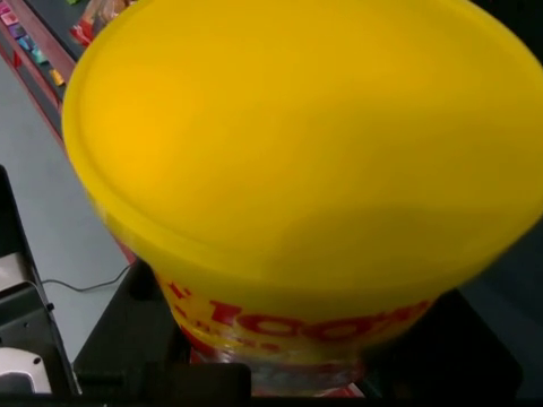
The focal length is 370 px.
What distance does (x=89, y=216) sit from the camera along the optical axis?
145.3 centimetres

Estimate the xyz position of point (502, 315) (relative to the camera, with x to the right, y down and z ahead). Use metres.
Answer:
(0.178, 0.087, 0.301)

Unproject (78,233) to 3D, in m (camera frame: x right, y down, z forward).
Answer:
(-0.759, 0.120, 1.413)

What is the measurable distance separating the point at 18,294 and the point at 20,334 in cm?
4.8

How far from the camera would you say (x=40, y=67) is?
4.003 feet

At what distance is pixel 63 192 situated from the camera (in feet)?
5.006

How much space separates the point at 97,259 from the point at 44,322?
98.2cm

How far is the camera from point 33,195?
1526 mm

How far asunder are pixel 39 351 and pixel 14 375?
1.30 inches

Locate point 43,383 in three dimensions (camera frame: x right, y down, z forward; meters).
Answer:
(-0.248, 0.197, 0.387)

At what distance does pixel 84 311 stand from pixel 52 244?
329 mm

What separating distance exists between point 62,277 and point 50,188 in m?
0.451

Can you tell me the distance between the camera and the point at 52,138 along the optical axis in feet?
5.596

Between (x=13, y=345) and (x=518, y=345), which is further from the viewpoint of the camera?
(x=13, y=345)

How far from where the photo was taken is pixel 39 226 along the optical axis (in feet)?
4.714

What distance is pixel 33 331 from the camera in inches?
16.95

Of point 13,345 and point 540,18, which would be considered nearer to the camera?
point 540,18

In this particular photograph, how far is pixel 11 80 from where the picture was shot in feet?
6.523

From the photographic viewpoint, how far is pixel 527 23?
0.337 meters

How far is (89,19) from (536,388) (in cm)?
64.7
